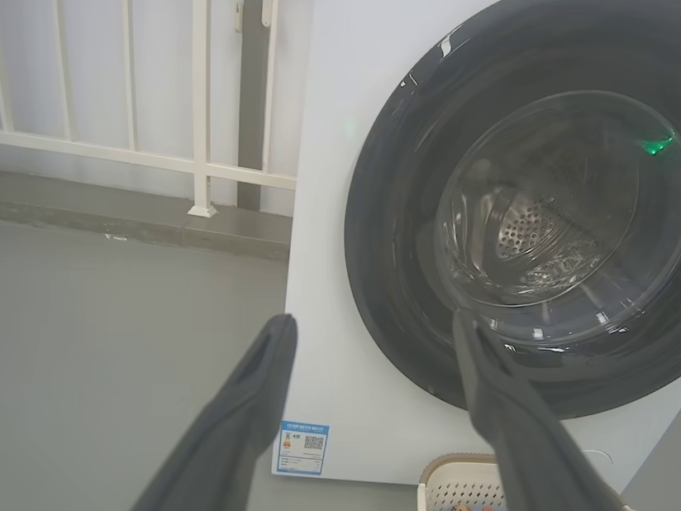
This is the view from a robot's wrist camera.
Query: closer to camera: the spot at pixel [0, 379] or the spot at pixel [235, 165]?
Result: The spot at pixel [0, 379]
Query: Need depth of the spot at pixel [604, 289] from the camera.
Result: Approximately 18.5 inches
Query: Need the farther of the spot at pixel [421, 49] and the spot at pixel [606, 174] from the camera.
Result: The spot at pixel [606, 174]
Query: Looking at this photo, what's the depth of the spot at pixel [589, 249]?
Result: Approximately 18.3 inches
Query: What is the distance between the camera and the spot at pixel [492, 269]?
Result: Approximately 18.9 inches
